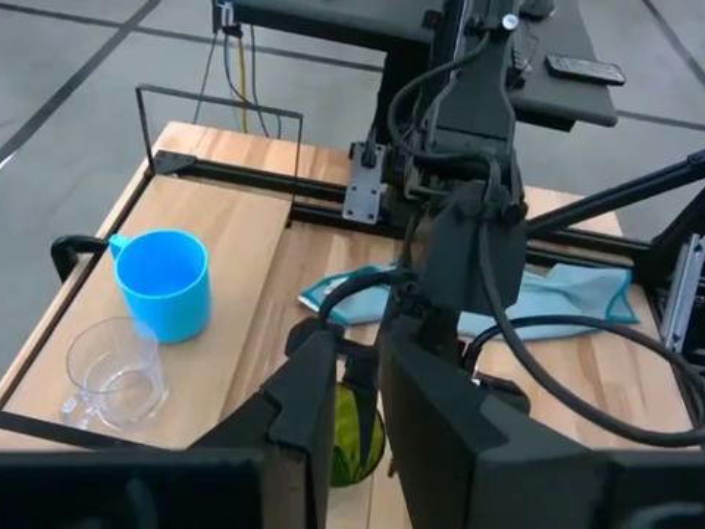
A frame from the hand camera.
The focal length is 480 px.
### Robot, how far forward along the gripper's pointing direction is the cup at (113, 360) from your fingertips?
Approximately 0.327 m

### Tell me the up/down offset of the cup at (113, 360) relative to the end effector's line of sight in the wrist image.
Down 0.198 m

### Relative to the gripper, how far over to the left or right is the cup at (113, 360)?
Left 0.218 m

